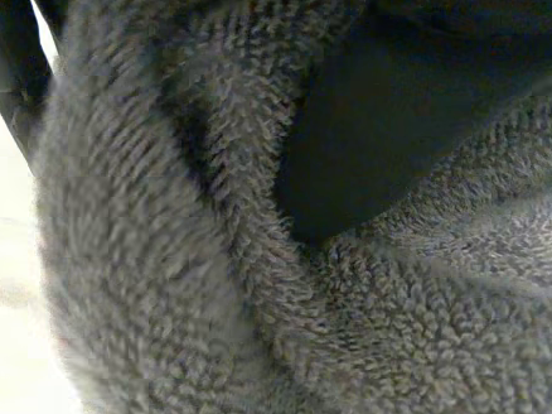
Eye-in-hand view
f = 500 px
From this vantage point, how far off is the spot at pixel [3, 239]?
55.2 centimetres

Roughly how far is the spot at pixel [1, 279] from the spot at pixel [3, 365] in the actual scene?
9.9 centimetres

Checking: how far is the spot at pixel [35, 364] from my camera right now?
55.2 centimetres

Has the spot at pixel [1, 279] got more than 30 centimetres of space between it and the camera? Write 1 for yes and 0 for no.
1

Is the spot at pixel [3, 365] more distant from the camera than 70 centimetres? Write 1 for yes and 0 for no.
0

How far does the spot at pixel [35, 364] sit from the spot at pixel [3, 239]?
15.3 centimetres

